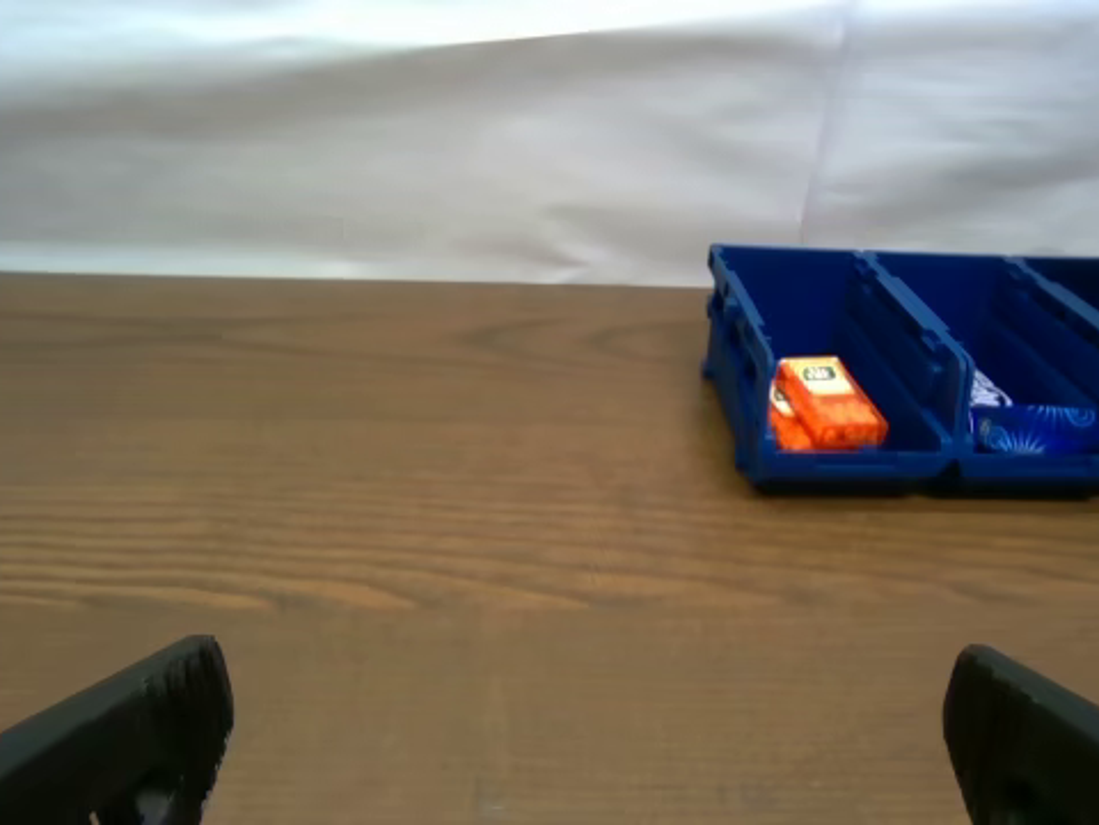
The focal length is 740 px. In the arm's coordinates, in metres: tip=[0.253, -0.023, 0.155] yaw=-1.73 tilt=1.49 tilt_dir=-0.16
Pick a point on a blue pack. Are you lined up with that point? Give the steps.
Blue pack: pixel (1036, 429)
Going straight down, the gripper lands: below the image
Error right in the image ≈ 0.222 m
Error up in the image ≈ 0.263 m
Image right, in the arm's axes = (cos(yaw), sin(yaw)) = (cos(-1.73), sin(-1.73)) = (-0.159, -0.987)
Image up, in the arm's axes = (-sin(yaw), cos(yaw)) = (0.987, -0.159)
Move = error right * image right + error up * image up = 0.222 * (-0.159, -0.987) + 0.263 * (0.987, -0.159) = (0.224, -0.261) m
Target = tip + move = (0.253, -0.023) + (0.224, -0.261) = (0.477, -0.284) m
Distance to move = sqrt(0.224^2 + (-0.261)^2) = 0.344 m
Lined up (within 0.02 m)? 0.344 >= 0.02, so no
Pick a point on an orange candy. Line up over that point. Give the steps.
Orange candy: pixel (823, 399)
Going straight down, the gripper lands: below the image
Error right in the image ≈ 0.119 m
Error up in the image ≈ 0.276 m
Image right, in the arm's axes = (cos(yaw), sin(yaw)) = (cos(-1.73), sin(-1.73)) = (-0.159, -0.987)
Image up, in the arm's axes = (-sin(yaw), cos(yaw)) = (0.987, -0.159)
Move = error right * image right + error up * image up = 0.119 * (-0.159, -0.987) + 0.276 * (0.987, -0.159) = (0.253, -0.161) m
Target = tip + move = (0.253, -0.023) + (0.253, -0.161) = (0.506, -0.184) m
Distance to move = sqrt(0.253^2 + (-0.161)^2) = 0.300 m
Already lined up (within 0.02 m)? 0.300 >= 0.02, so no
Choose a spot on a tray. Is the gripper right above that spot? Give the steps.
Tray: pixel (933, 468)
Going straight down, the gripper lands: below the image
Error right in the image ≈ 0.171 m
Error up in the image ≈ 0.248 m
Image right, in the arm's axes = (cos(yaw), sin(yaw)) = (cos(-1.73), sin(-1.73)) = (-0.159, -0.987)
Image up, in the arm's axes = (-sin(yaw), cos(yaw)) = (0.987, -0.159)
Move = error right * image right + error up * image up = 0.171 * (-0.159, -0.987) + 0.248 * (0.987, -0.159) = (0.218, -0.208) m
Target = tip + move = (0.253, -0.023) + (0.218, -0.208) = (0.471, -0.231) m
Distance to move = sqrt(0.218^2 + (-0.208)^2) = 0.301 m
Lined up (within 0.02 m)? 0.301 >= 0.02, so no
